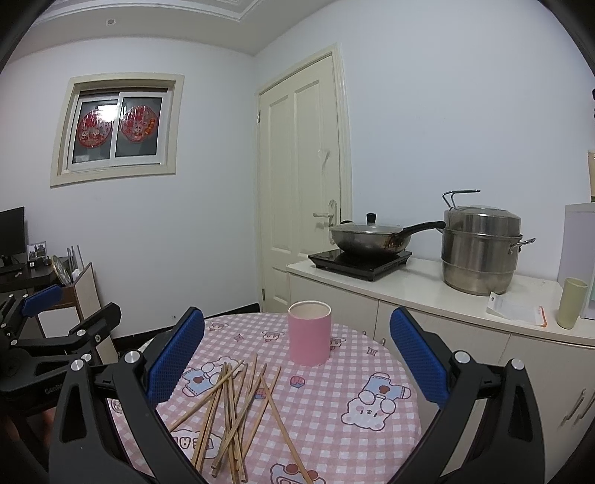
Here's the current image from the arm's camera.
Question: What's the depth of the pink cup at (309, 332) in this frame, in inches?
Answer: about 14.9 in

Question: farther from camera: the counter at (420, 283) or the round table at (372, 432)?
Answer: the counter

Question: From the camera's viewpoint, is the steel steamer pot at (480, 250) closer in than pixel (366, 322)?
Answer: yes

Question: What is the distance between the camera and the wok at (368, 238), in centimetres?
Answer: about 72.6 cm

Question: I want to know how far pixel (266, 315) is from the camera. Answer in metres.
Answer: about 0.612 m

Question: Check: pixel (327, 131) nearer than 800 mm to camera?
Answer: no

